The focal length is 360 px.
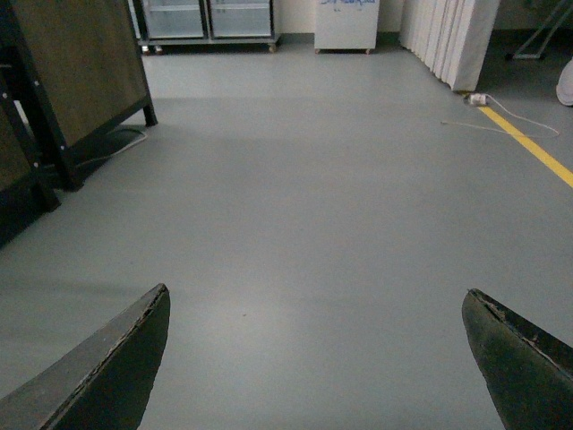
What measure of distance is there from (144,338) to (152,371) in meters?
0.01

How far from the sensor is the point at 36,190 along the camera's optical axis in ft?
3.60

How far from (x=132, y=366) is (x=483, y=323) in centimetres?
8.5

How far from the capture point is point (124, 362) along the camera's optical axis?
75 millimetres

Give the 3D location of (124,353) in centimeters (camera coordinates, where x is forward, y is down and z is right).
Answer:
(7.5, 2.8, -3.4)

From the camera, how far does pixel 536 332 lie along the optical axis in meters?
0.08

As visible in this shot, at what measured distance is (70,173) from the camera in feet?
3.88

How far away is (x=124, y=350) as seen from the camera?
75mm

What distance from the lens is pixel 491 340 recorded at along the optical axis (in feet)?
0.28

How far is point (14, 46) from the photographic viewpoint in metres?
0.97

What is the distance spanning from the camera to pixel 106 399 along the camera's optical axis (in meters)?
0.07

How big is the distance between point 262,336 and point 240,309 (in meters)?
0.09

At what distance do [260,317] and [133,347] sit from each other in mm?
712

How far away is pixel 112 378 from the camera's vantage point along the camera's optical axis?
0.07 metres

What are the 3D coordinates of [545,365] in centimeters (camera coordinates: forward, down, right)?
(7.2, 3.0, 5.2)

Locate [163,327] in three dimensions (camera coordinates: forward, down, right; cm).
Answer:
(9.3, 2.8, -3.2)
